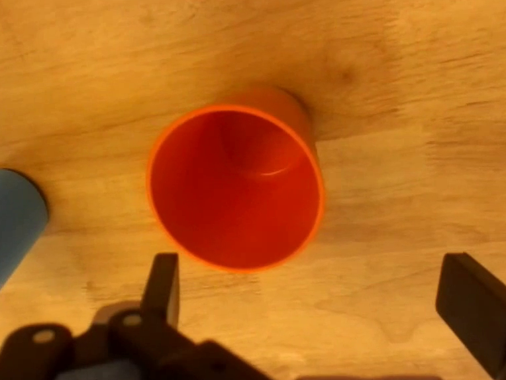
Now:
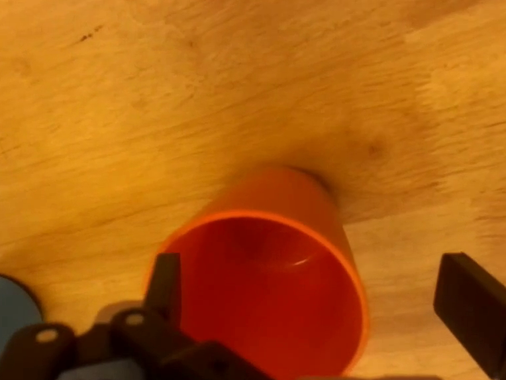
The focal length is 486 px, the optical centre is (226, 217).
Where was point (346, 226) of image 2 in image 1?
[318, 143]
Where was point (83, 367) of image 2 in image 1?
on the gripper
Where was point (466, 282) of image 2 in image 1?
on the gripper
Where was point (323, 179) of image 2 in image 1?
[302, 99]
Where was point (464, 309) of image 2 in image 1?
on the gripper
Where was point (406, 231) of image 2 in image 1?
[367, 151]
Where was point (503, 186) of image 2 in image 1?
[450, 115]
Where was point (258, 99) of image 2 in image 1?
[251, 23]
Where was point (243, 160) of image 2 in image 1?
[234, 78]
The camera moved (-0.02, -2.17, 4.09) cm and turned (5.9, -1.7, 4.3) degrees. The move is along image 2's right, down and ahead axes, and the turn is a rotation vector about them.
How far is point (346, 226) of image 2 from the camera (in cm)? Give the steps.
In image 1: (318, 143)
Lens distortion: small
Without the rotation = (318, 143) rotated by (-5.9, 1.7, -4.3) degrees = (328, 186)
Parallax in y = 186 − 226 = -40 px
Pixels from centre = 186 − 217 = -31 px
Depth = (focal length × move down − pixels from centre × move ahead) ÷ parallax = (486 × (-2.17) − (-31) × 4.09) ÷ (-40) = (-1054.62 − (-126.79)) ÷ (-40) = -927.83 ÷ (-40) = 23.2 cm
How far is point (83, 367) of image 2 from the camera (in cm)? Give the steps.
In image 1: it moves with the camera, so can't triangulate
Depth ≈ 10.7 cm
